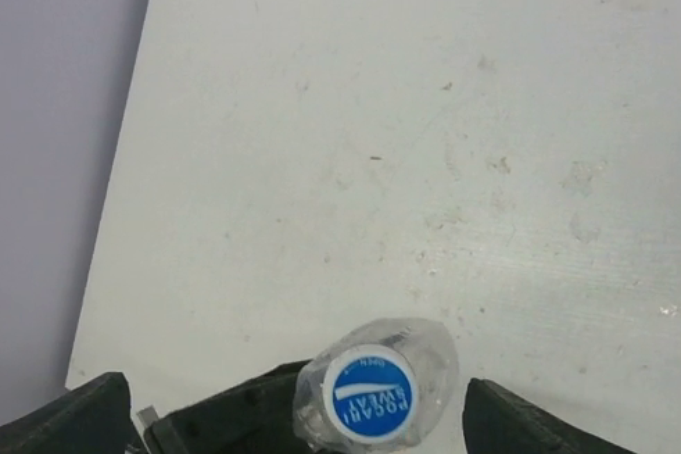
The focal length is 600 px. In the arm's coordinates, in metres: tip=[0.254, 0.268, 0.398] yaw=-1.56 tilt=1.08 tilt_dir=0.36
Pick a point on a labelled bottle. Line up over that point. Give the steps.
Labelled bottle: at (373, 389)
Where the gripper would land: (364, 380)
Offset right in the picture ≈ 0.002 m
Offset up in the picture ≈ -0.003 m
Picture right, in the arm's axes = (cos(yaw), sin(yaw)) = (cos(-1.56), sin(-1.56)) = (0.011, -1.000)
Picture up, in the arm's axes = (-sin(yaw), cos(yaw)) = (1.000, 0.011)
Move = offset right × picture right + offset up × picture up = 0.002 × (0.011, -1.000) + (-0.003) × (1.000, 0.011) = (-0.003, -0.002) m
New position = tip + move = (0.254, 0.268) + (-0.003, -0.002) = (0.251, 0.266) m
Distance to move = √((-0.003)² + (-0.002)²) = 0.004 m
Lined up before the move (within 0.02 m)? 0.004 < 0.02, so yes
